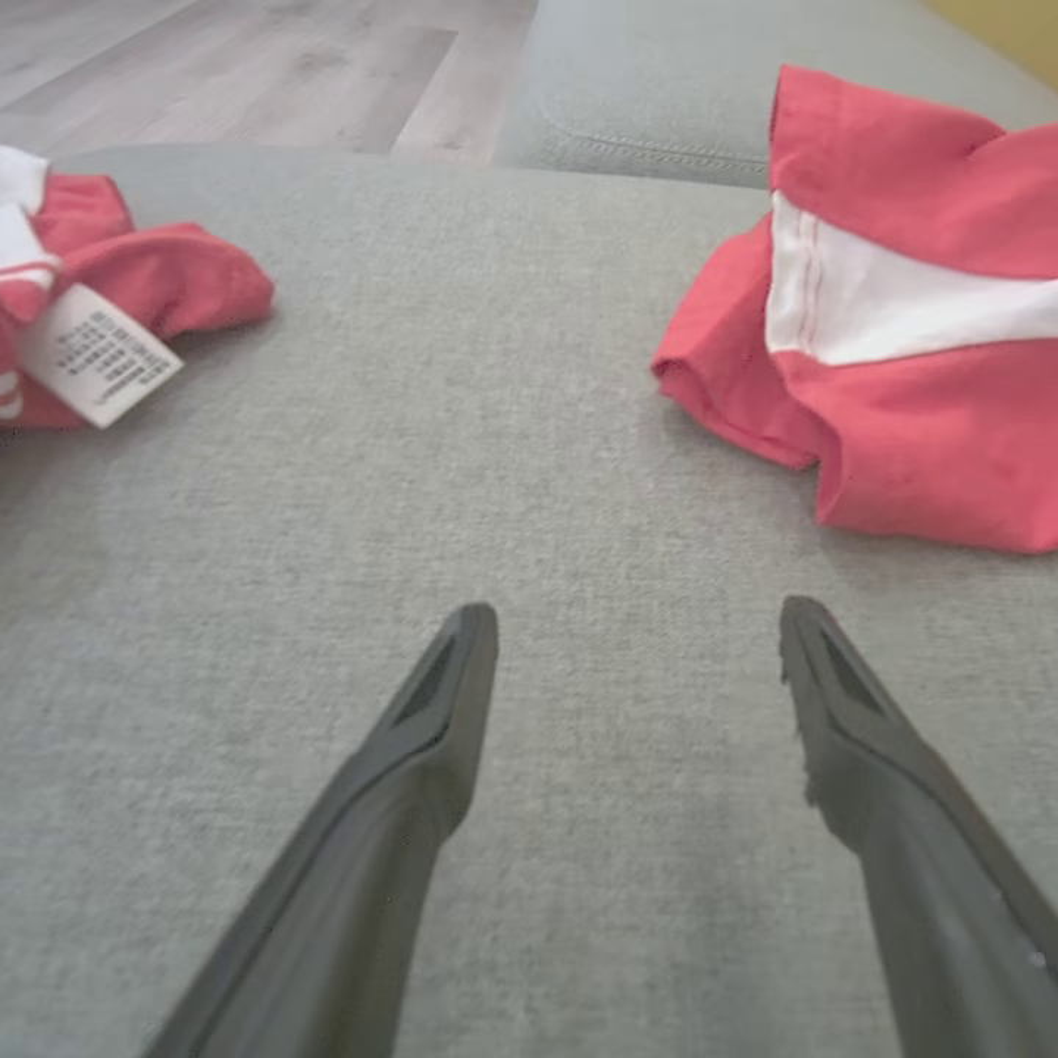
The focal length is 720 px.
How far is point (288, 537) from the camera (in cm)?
15.8
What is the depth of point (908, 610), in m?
0.161
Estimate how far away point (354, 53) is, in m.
1.663
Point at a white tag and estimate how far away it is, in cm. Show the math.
Pixel: (96, 357)
Endpoints: (61, 399), (129, 318)
Apparent size = sqrt((129 - 61)^2 + (399 - 318)^2) = 106 px
Physical size ≈ 2.5 cm
Depth = focal length * physical size / apparent size = 720 * 2.5 / 106 = 17.0 cm
